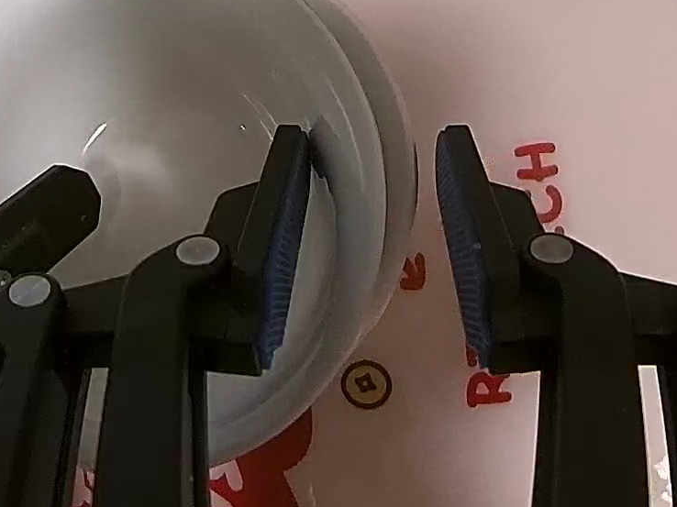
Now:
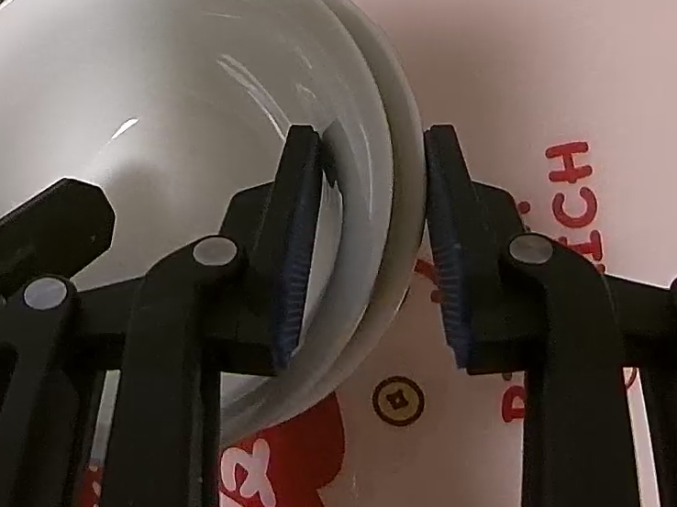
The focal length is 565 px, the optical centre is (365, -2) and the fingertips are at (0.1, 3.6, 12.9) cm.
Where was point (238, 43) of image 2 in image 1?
[223, 42]
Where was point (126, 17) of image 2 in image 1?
[111, 12]
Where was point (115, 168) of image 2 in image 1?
[99, 162]
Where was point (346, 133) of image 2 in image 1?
[334, 133]
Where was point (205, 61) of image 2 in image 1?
[189, 59]
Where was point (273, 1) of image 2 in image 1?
[259, 1]
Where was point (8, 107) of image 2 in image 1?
out of view
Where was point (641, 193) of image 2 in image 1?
[604, 193]
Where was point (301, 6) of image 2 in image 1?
[285, 7]
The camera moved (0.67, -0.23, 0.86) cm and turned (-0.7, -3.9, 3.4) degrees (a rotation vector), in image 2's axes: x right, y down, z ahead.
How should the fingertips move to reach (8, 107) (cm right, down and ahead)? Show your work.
Match in image 1: out of view, so can't triangulate
Depth ≈ 13.6 cm
Right of the camera ≈ -10.2 cm
Down from the camera ≈ 3.1 cm
Offset = (right, down, depth) - fingertips = (-10.2, 3.1, 13.6) - (0.1, 3.6, 12.9) = (-10.3, -0.5, 0.7) cm
If I closed now, would that point be between the fingertips? no
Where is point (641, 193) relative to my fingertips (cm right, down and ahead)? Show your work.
Match in image 1: (604, 193)
Lens distortion: too large to triangulate
Depth ≈ 12.4 cm
Right of the camera ≈ 7.0 cm
Down from the camera ≈ 4.9 cm
Offset = (right, down, depth) - fingertips = (7.0, 4.9, 12.4) - (0.1, 3.6, 12.9) = (6.9, 1.3, -0.5) cm
If I closed now, would that point be between the fingertips? no
